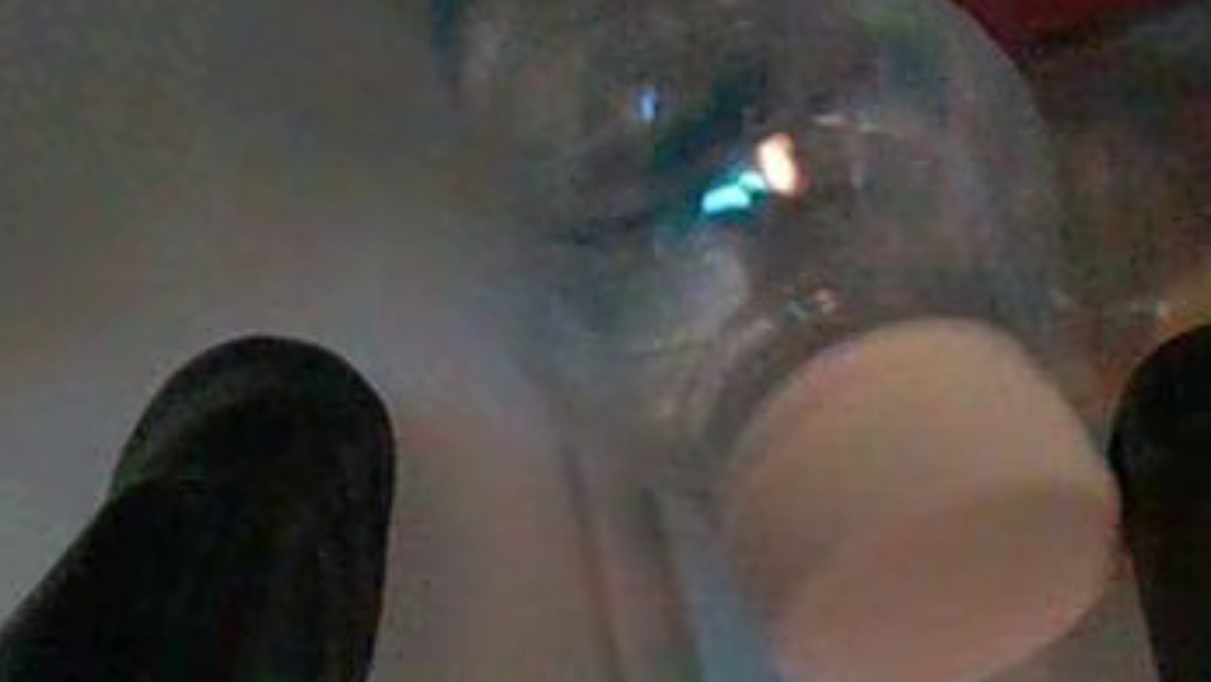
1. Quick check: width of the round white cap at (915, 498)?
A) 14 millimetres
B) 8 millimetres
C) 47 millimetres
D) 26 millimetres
D)
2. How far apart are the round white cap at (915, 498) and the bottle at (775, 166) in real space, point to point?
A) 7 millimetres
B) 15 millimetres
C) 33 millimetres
C)
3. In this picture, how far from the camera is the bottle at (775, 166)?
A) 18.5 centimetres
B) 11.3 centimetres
B)
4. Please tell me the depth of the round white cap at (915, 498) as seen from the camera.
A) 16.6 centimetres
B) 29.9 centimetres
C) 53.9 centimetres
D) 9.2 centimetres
D)
